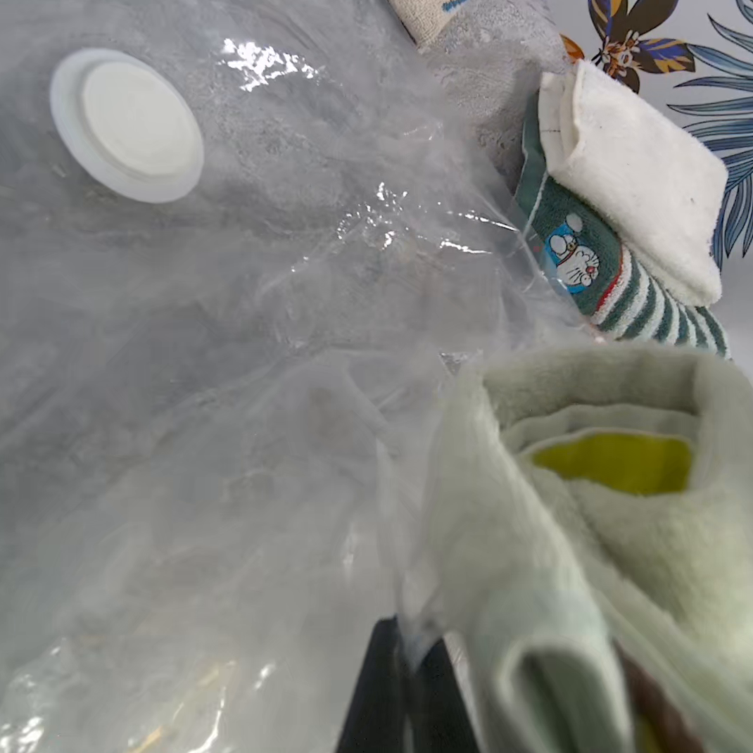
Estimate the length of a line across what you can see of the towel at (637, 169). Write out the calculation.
Physical size ≈ 17.8 cm
Edges: (543, 77), (709, 240)
Apparent size = √((709 - 543)² + (240 - 77)²) = 233 px
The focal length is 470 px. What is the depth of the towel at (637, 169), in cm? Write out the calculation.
Depth = focal length × physical size / apparent size = 470 × 17.8 / 233 = 35.9 cm
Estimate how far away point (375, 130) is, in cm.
27.5
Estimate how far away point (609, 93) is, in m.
0.361
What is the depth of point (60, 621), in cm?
15.5
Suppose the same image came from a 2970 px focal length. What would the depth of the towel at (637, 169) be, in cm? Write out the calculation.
Depth = focal length × physical size / apparent size = 2970 × 17.8 / 233 = 226.9 cm
